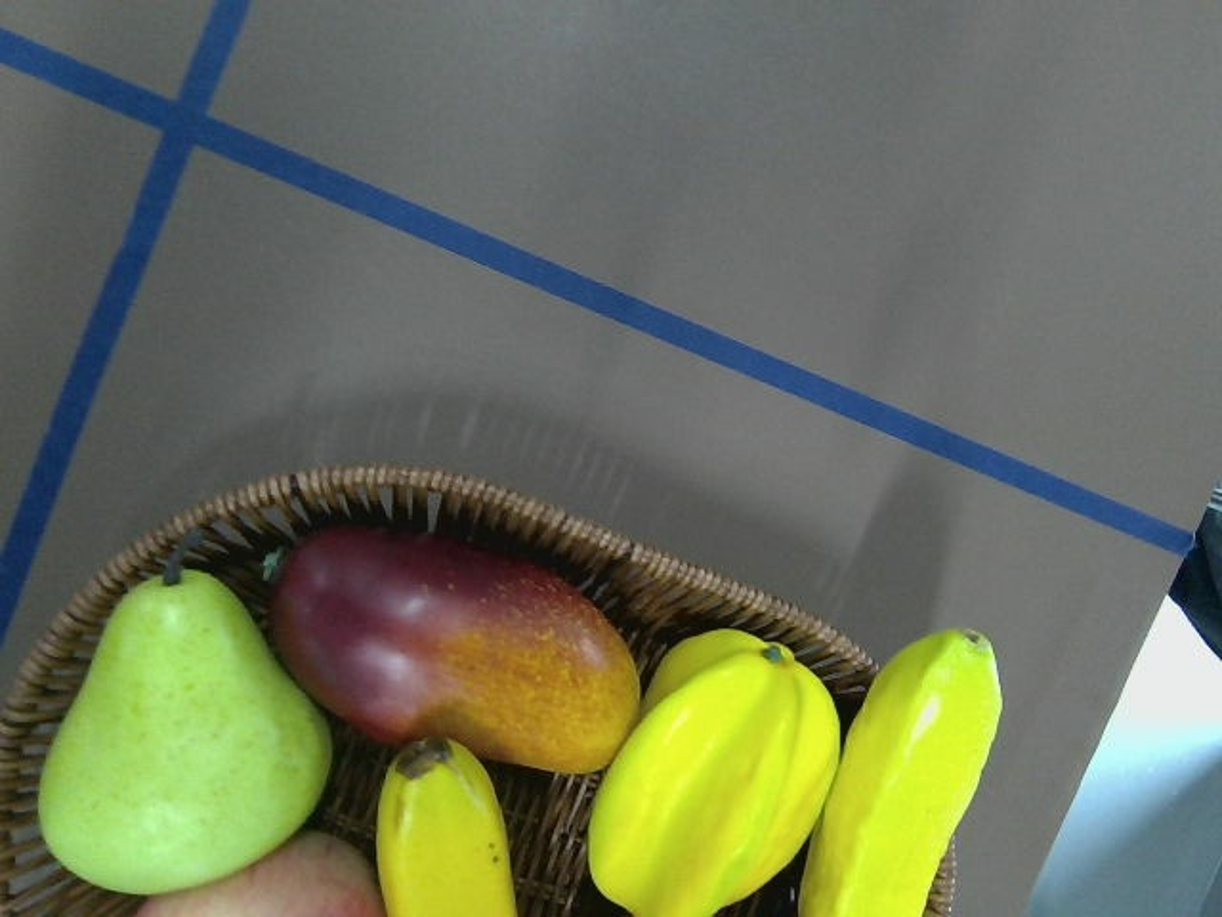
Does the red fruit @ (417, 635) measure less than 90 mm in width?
Yes
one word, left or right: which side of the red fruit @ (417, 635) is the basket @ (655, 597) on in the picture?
Right
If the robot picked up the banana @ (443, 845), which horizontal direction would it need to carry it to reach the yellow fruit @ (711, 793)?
Right
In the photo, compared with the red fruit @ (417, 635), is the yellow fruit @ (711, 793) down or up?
Down
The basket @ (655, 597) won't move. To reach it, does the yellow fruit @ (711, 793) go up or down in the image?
Up
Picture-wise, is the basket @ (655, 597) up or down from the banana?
Up
